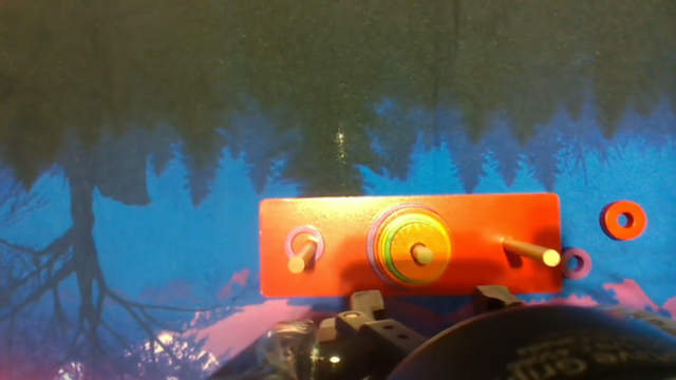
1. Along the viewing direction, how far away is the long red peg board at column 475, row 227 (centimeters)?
About 28.7 centimeters
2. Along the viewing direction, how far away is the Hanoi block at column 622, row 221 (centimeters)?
About 29.6 centimeters
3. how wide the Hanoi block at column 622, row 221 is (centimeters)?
About 2.8 centimeters
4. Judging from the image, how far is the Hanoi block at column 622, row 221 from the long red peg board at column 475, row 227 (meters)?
About 0.093 meters
